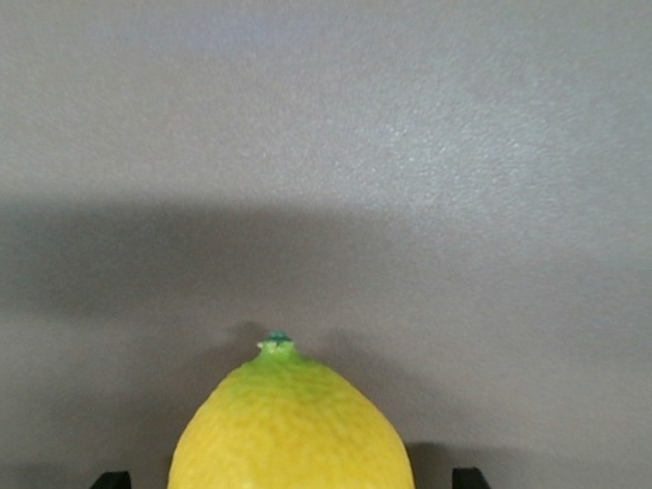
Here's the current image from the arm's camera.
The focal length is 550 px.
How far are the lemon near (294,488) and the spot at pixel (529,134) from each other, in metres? 0.108 metres
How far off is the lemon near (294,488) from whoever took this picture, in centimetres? 10.4 centimetres
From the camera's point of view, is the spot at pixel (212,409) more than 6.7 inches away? nope
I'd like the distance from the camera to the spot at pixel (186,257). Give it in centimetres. 14.8 centimetres
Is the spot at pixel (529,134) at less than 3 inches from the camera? nope
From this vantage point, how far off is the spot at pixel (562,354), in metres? 0.153 metres
